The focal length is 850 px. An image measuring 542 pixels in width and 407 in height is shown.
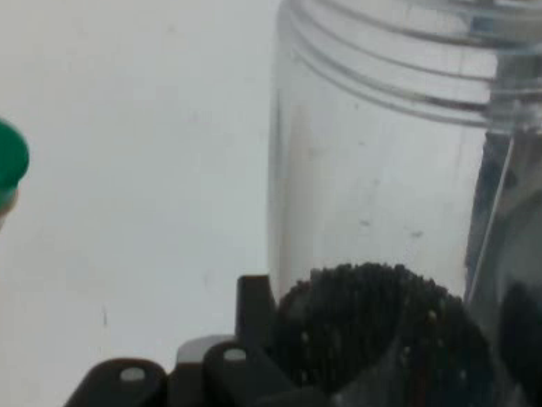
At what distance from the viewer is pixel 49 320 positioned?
1.486 feet

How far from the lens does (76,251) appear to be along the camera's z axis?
48.6cm

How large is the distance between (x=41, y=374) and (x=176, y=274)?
0.106 metres

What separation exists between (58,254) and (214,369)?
1.179 feet

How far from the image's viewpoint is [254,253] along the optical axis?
548mm

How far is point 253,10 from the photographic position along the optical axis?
27.74 inches

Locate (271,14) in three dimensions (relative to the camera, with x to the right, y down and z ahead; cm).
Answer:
(0.1, -15.8, 71.3)

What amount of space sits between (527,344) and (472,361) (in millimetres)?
11

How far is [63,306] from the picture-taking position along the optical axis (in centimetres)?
46.2

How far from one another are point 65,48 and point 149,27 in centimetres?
7.7

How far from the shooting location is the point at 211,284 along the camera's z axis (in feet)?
1.695

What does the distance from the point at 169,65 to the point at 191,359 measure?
0.487m

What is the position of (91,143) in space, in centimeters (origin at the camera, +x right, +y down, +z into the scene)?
(-11.3, -3.8, 53.8)

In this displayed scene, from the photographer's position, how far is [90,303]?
0.470 m

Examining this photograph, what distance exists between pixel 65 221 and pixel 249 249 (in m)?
0.119

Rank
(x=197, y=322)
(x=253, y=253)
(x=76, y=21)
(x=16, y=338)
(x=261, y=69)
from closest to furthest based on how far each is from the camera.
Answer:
1. (x=16, y=338)
2. (x=197, y=322)
3. (x=253, y=253)
4. (x=76, y=21)
5. (x=261, y=69)

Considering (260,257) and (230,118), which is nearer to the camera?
(260,257)

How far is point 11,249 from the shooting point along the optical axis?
468mm

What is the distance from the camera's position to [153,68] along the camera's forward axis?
1.991 ft

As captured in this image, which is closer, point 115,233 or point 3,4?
point 115,233

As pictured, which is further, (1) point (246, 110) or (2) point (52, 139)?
(1) point (246, 110)

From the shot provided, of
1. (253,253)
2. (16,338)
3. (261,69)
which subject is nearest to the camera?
(16,338)

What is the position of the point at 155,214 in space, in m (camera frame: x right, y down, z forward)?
(-0.072, 0.007, 0.529)
